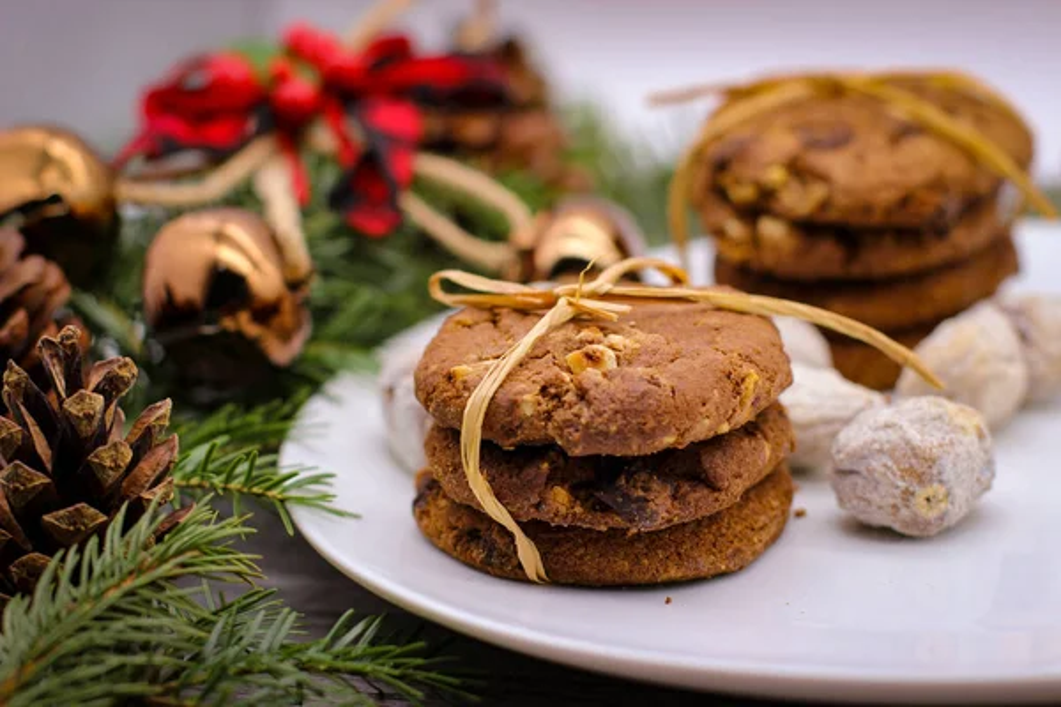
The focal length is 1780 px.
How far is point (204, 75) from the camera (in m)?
0.453
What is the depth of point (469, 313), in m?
0.335
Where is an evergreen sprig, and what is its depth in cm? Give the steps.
Pixel: (248, 460)
Edge pixels: (175, 430), (349, 515)
Size in the image = sqrt((349 - 175)^2 + (515 - 430)^2) = 194 px
True size ≈ 3.6 cm
Depth = focal length * true size / size in the image = 1780 * 3.6 / 194 = 33.0 cm
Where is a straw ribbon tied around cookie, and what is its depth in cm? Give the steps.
Pixel: (605, 308)
Edge pixels: (474, 389), (899, 343)
Size in the image = sqrt((899 - 474)^2 + (389 - 343)^2) = 427 px
True size ≈ 7.8 cm
Depth = focal length * true size / size in the image = 1780 * 7.8 / 427 = 32.5 cm
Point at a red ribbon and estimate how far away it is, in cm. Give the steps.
Pixel: (335, 96)
Edge pixels: (144, 114), (504, 103)
Size in the image = sqrt((504 - 144)^2 + (114 - 103)^2) = 360 px
True size ≈ 9.0 cm
Depth = focal length * true size / size in the image = 1780 * 9.0 / 360 = 44.5 cm
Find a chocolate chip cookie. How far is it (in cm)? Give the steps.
Pixel: (612, 547)
Edge pixels: (432, 539), (775, 539)
Size in the image = 775 - 432 = 343 px
True size ≈ 5.9 cm
Depth = focal length * true size / size in the image = 1780 * 5.9 / 343 = 30.6 cm
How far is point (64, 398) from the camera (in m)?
0.289
